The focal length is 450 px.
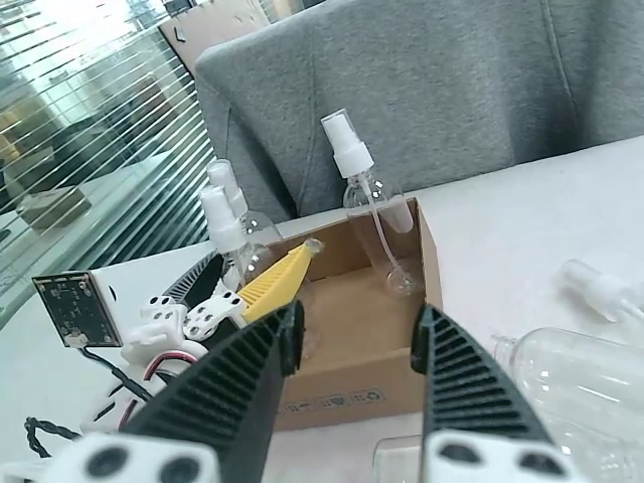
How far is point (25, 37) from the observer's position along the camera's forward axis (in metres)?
0.887

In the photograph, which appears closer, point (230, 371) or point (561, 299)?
point (230, 371)

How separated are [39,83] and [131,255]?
0.385m

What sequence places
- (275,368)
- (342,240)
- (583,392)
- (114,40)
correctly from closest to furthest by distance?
(275,368) < (583,392) < (342,240) < (114,40)

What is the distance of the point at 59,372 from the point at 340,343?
0.356 metres

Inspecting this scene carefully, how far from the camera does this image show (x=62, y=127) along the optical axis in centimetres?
94.1

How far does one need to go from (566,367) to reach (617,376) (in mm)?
26

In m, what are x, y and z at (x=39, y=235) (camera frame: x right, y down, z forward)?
(-0.529, -0.011, 0.827)

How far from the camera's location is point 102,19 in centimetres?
104.3

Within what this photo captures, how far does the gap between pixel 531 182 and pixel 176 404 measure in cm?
42.1

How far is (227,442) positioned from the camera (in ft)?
0.270

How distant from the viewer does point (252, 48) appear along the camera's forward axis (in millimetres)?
455

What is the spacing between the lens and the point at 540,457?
0.075 metres

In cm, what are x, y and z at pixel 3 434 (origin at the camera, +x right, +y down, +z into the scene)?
(-34.4, 20.2, 47.2)

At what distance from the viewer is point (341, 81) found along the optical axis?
0.449m

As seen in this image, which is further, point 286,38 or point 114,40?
point 114,40

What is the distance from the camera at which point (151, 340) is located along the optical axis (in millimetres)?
245

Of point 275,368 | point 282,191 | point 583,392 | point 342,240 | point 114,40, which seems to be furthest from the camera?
point 114,40

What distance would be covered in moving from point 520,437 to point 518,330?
24.6 centimetres

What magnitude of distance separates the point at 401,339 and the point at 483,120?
0.248m

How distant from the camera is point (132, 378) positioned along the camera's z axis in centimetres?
24.8

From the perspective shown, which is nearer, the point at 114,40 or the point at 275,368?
the point at 275,368

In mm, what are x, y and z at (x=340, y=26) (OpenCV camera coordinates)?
(9, -199, 420)
